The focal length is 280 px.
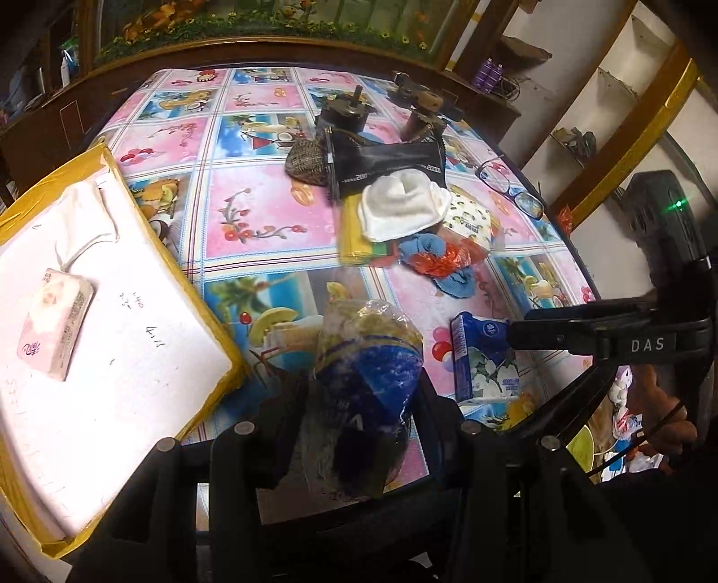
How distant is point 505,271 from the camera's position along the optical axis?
11.67 inches

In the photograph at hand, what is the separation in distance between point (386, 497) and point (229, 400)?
0.401 ft

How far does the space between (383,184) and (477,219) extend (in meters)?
0.10

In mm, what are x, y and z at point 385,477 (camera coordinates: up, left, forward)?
(-73, -11, 98)

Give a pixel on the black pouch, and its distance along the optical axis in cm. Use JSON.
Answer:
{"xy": [386, 166], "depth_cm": 23.7}

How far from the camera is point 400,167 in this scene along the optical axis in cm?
24.3

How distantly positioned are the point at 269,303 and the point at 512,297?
0.25 m

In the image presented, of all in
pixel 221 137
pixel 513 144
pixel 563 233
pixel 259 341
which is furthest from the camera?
pixel 513 144

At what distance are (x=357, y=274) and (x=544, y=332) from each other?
152mm

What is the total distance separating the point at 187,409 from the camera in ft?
0.47

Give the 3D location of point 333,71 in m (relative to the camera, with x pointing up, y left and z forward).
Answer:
(0.580, 0.062, 0.512)

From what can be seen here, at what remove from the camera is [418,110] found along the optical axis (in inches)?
13.47

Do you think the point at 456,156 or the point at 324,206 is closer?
the point at 324,206

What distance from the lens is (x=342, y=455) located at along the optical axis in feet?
0.32

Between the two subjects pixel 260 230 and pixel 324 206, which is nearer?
pixel 260 230

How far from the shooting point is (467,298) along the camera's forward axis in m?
0.26

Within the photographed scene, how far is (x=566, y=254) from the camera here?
366 millimetres

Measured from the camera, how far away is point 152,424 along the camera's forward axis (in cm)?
12.7
